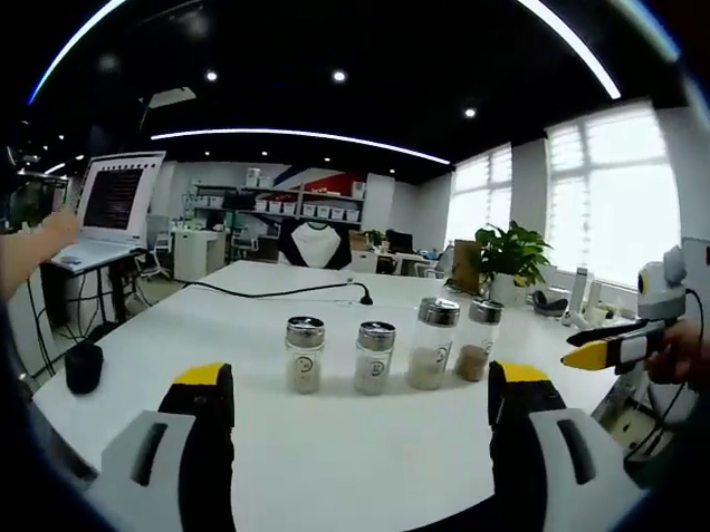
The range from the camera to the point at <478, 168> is 3.35m.
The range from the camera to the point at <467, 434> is 0.18m.
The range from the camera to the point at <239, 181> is 4.85m.
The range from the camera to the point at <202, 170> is 4.55m.
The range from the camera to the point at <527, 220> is 2.25m.
